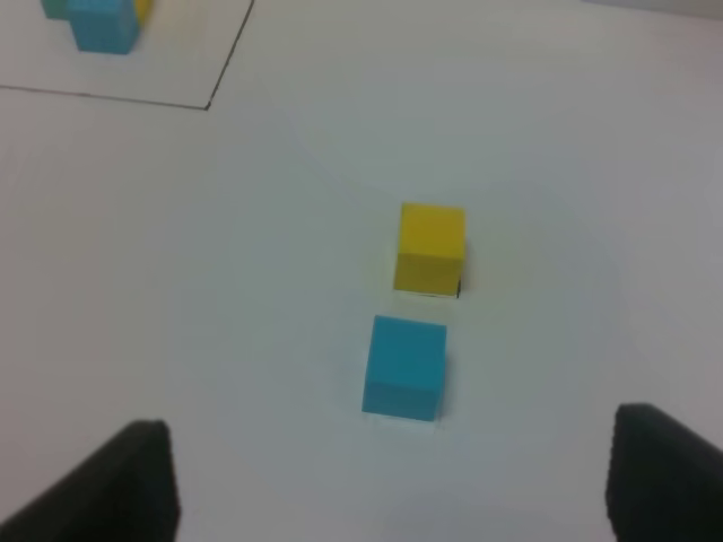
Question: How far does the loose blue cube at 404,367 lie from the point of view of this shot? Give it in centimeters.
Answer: 36.4 cm, roughly.

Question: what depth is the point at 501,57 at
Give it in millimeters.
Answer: Its depth is about 599 mm.

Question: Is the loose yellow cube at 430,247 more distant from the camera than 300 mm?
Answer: Yes

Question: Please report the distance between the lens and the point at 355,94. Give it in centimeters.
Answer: Somewhere near 55.5 cm.

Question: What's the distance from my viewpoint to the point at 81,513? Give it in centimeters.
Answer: 8.7 cm from the camera.

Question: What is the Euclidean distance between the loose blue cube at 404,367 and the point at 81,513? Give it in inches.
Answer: They're about 11.2 in apart.

